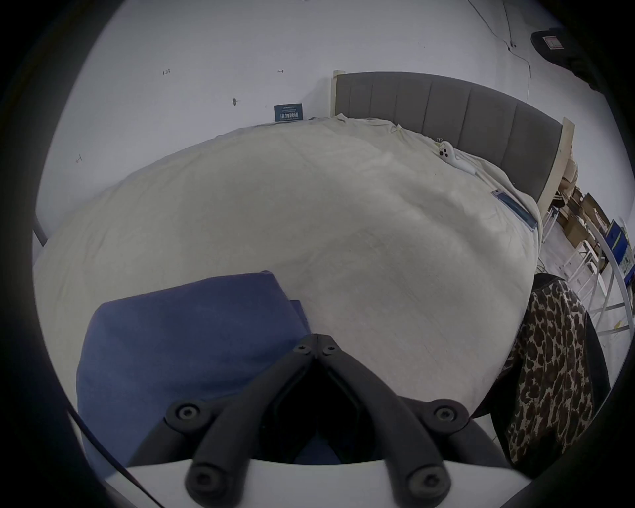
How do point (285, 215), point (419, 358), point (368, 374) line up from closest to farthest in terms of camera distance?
1. point (368, 374)
2. point (419, 358)
3. point (285, 215)

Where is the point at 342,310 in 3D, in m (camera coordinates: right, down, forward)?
(0.019, 0.044, 0.144)

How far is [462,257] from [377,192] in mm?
155

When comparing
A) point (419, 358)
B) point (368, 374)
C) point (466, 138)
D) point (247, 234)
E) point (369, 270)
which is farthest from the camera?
point (466, 138)

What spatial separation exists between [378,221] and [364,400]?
20.2 cm

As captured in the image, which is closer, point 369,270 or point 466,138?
point 369,270

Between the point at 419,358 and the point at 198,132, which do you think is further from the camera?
the point at 198,132

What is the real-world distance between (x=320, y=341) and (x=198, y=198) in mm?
289

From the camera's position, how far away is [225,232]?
0.202 metres

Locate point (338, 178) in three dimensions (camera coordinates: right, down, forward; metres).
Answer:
(0.033, -0.127, 0.297)

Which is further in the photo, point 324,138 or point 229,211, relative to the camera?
point 324,138

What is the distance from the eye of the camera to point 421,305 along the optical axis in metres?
0.146

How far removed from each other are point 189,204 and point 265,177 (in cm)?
13.7

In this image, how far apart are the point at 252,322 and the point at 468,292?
204 mm

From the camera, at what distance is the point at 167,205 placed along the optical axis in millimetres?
250

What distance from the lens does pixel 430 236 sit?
0.207 metres

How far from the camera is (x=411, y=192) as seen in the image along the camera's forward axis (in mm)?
278

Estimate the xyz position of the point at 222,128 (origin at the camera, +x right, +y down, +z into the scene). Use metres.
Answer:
(-0.512, -0.670, 0.768)

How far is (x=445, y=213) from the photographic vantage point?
24.4 centimetres

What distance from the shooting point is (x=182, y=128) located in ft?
2.114

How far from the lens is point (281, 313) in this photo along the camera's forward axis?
122mm

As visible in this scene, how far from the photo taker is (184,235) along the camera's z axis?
0.198 metres

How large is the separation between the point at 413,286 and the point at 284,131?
2.143 ft
